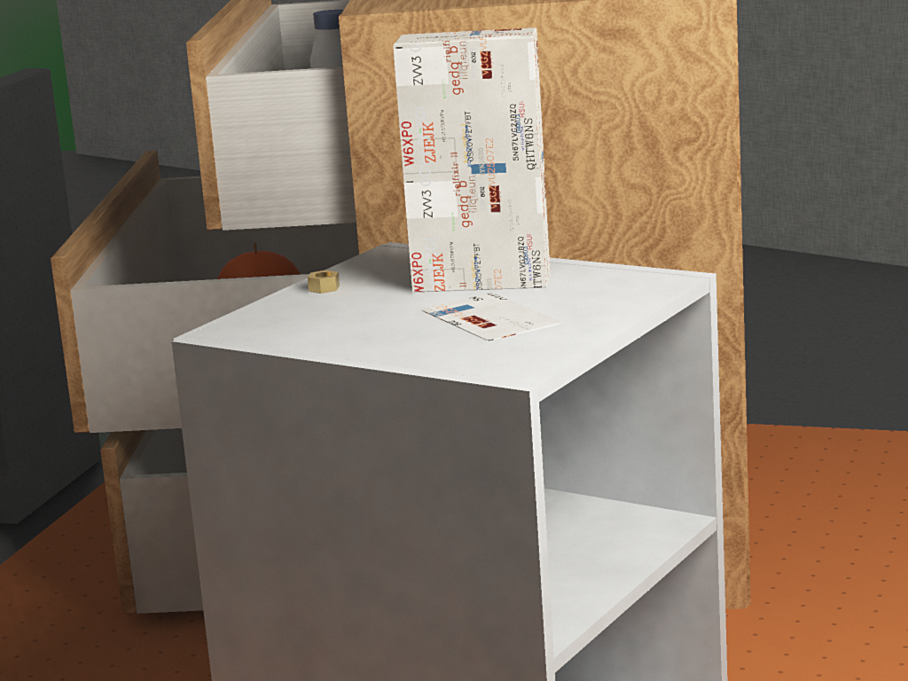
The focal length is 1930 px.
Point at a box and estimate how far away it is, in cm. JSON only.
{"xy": [473, 160], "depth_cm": 124.9}
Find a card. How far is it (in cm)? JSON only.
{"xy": [490, 317], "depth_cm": 121.5}
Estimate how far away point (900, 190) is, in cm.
487.5
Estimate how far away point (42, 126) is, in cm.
371.8
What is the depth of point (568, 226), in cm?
149.2
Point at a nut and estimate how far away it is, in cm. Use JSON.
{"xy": [323, 281], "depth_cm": 129.3}
